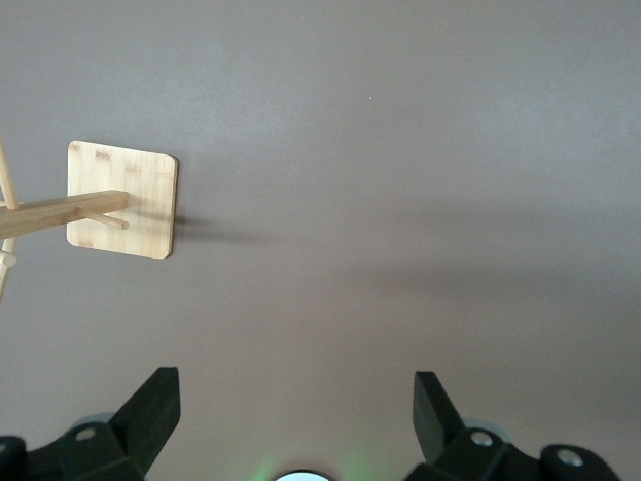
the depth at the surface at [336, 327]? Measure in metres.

It's 0.646 metres away.

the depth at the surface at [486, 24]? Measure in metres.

It's 0.552 metres away.

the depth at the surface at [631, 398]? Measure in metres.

It's 0.657 metres away.

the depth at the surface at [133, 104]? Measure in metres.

It's 0.586 metres away.

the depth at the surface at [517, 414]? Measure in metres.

It's 0.668 metres away.

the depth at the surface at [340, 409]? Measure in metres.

It's 0.675 metres away.

